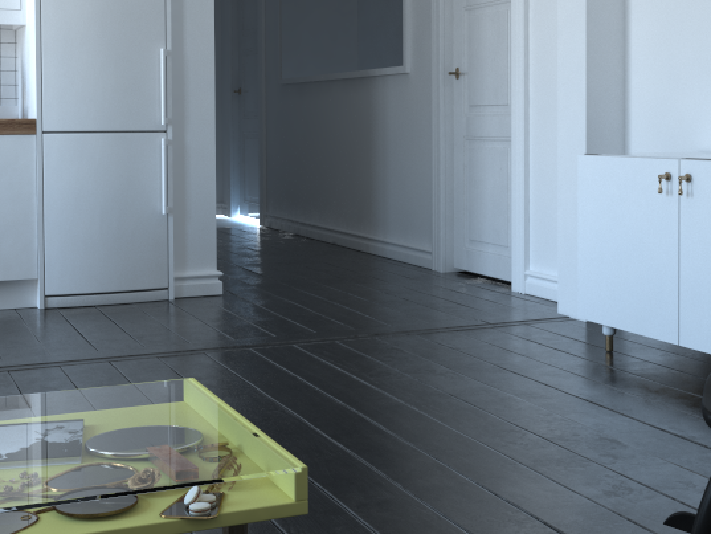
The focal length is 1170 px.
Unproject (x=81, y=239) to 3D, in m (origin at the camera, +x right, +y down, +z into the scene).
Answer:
(-1.27, -0.14, 5.51)

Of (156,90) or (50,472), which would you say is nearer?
(156,90)

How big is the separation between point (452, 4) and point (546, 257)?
170 centimetres

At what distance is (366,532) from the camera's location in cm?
251

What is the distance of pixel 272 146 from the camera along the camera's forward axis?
9.40 m

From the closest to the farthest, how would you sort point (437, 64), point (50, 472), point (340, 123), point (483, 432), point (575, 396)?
point (483, 432), point (575, 396), point (437, 64), point (50, 472), point (340, 123)

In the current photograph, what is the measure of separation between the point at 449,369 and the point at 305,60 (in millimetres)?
4867

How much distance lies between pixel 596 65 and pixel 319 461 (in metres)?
2.53

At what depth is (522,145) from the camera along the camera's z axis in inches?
224

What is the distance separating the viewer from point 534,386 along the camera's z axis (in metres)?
3.81

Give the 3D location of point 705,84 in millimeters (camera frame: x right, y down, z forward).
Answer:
(1361, -709, 4437)

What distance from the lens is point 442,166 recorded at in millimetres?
6551

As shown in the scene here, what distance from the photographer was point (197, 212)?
5.79 metres

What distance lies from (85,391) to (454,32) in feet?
10.5

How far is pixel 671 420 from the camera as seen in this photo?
11.0ft

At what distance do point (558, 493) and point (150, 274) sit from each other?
130 inches

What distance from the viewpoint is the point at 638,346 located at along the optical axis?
444cm

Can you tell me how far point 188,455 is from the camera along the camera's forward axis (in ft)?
23.7

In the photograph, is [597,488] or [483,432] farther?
[483,432]

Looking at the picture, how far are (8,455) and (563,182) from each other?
3.53 meters

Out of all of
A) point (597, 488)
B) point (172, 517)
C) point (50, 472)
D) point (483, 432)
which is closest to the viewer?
point (172, 517)

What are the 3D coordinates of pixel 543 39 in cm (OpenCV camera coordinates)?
(90, -109, 550)

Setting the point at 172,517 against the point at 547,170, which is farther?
the point at 547,170
